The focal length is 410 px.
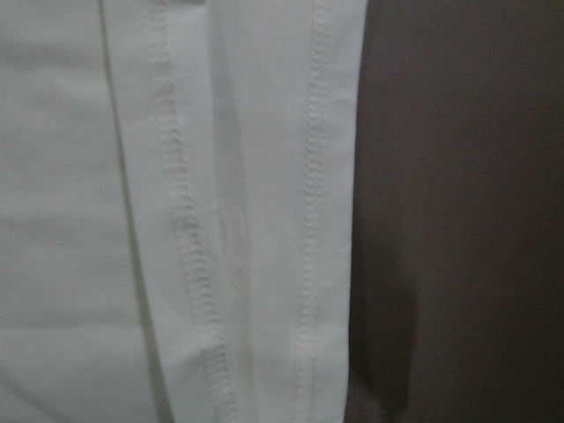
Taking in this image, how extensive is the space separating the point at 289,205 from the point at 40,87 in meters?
0.086

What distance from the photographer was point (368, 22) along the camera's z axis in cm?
14.5

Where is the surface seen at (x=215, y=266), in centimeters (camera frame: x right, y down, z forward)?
(-2.3, 1.9, 13.7)

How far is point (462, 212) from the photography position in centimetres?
15.7

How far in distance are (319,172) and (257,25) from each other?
53 millimetres

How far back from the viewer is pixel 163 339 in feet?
0.448

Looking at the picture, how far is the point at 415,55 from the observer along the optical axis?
0.149 metres

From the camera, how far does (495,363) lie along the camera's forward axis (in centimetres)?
16.4

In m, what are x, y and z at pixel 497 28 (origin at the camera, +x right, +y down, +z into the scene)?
(0.082, -0.069, 0.155)

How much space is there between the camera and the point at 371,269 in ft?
0.496

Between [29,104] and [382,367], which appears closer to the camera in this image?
[29,104]

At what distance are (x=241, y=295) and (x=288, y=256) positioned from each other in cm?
2.1

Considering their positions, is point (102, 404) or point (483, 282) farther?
point (483, 282)

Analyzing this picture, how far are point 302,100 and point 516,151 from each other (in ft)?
0.290

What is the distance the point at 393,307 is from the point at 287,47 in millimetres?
102

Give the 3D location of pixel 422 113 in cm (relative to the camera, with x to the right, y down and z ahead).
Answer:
(5.2, -3.6, 15.1)

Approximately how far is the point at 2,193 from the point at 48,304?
37 millimetres

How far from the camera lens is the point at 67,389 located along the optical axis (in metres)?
0.132

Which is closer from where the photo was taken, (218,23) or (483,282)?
(218,23)

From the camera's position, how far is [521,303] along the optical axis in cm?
16.5

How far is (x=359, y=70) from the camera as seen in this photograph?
5.72 inches
